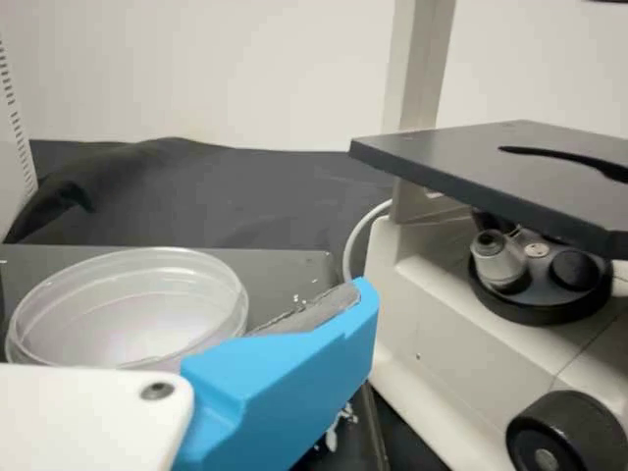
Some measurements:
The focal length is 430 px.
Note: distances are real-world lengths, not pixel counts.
The direct distance between the spot at pixel [147, 243] and the spot at pixel [244, 98] works out to 24.3 inches.
The spot at pixel [147, 243] is farther from the camera than the spot at pixel [524, 268] by 12.8 inches.
The z-distance from the camera to the spot at pixel [244, 98] is 41.7 inches.
The range from the camera to the spot at pixel [565, 161] is 9.3 inches.
Between the spot at pixel [420, 377] and the spot at pixel [141, 39], the greater distance from the camera belongs to the spot at pixel [141, 39].
The distance between the lens and the spot at pixel [504, 406] is 9.6 inches.
